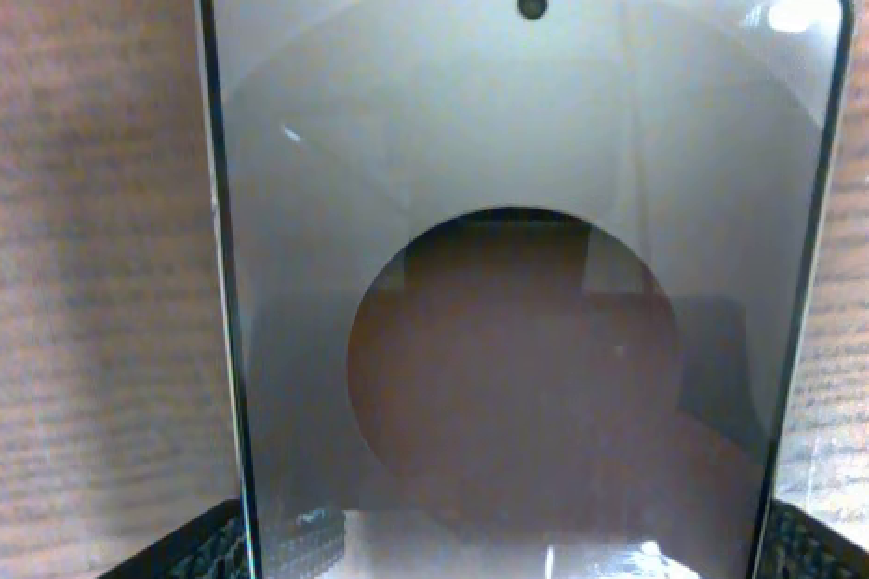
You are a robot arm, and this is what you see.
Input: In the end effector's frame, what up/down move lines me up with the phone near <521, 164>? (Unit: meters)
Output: up 0.056
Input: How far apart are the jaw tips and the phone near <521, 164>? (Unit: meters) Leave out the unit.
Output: 0.057
